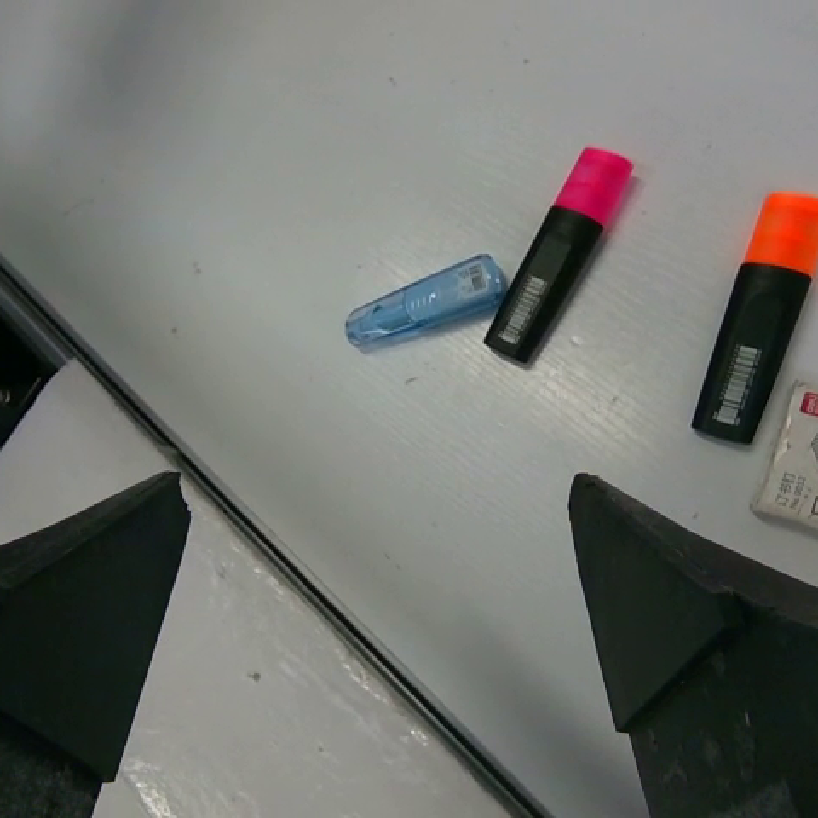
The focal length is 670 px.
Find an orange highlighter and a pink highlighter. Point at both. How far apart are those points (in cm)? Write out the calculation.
Orange highlighter: pixel (774, 276), depth ~ 26.9 cm
Pink highlighter: pixel (554, 263), depth ~ 30.7 cm
Offset across the image ~ 8.2 cm
Depth offset = 30.7 - 26.9 = 3.8 cm
Straight-line distance = sqrt(offset across the image**2 + depth offset**2) = sqrt(8.2**2 + 3.8**2) = 9.0 cm
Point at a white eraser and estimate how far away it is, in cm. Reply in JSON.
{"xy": [817, 459], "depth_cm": 24.9}
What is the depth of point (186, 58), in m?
0.450
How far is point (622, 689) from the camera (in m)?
0.113
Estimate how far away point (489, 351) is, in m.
0.326
